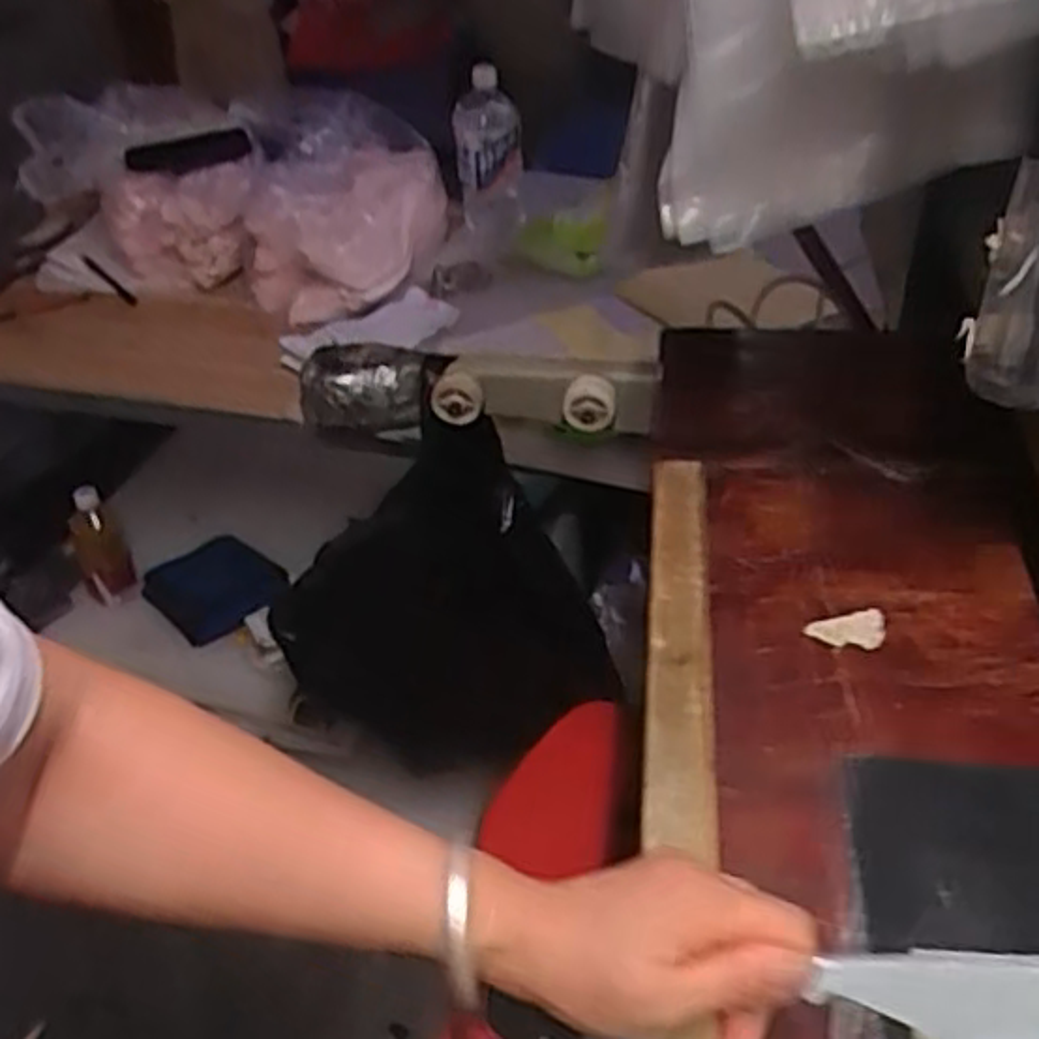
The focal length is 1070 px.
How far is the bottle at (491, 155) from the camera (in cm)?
131.7
